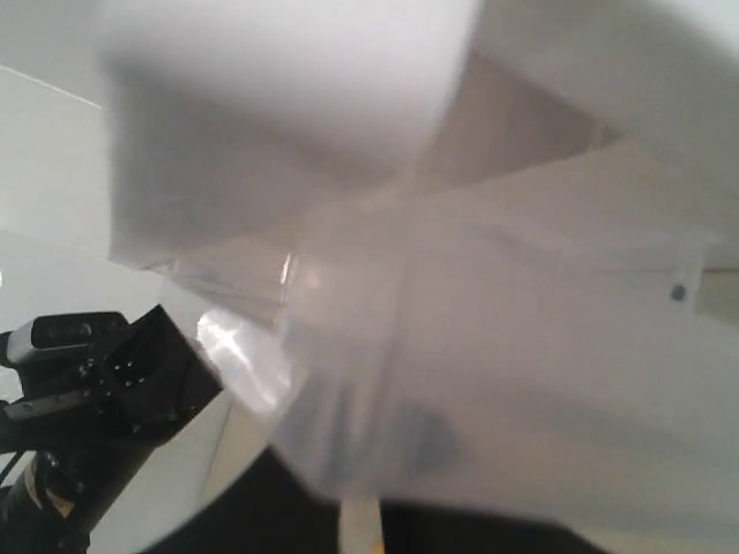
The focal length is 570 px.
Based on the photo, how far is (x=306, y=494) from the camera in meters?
0.072

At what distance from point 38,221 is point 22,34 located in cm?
25.0

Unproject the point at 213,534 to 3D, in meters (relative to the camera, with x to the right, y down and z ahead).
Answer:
(-0.017, 0.030, 0.061)

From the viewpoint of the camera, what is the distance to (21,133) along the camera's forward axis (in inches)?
31.97

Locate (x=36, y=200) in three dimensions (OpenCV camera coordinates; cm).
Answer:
(-46.7, -7.6, 81.0)

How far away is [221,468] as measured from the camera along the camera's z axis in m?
0.836

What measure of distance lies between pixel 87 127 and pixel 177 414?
68.6 centimetres

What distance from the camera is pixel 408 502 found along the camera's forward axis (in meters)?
0.072

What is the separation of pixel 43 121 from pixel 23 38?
14.6cm

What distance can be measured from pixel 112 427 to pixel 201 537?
25.6 centimetres

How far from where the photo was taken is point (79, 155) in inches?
33.20

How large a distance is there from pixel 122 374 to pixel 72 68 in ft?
2.065

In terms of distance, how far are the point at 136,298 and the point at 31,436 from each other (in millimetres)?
612

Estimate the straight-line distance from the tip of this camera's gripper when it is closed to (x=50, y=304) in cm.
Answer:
80.2

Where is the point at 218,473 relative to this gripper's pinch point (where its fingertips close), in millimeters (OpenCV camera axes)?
(-216, 288, 713)

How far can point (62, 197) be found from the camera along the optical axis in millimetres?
825

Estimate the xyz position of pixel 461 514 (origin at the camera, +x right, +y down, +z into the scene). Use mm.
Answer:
(11, 30, 67)

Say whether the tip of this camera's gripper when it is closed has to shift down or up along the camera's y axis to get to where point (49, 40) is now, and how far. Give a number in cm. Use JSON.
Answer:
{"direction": "up", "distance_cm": 29.5}

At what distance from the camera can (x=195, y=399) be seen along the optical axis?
12.41 inches

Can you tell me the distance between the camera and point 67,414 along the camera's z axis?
0.871ft

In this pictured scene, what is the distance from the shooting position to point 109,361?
0.298m
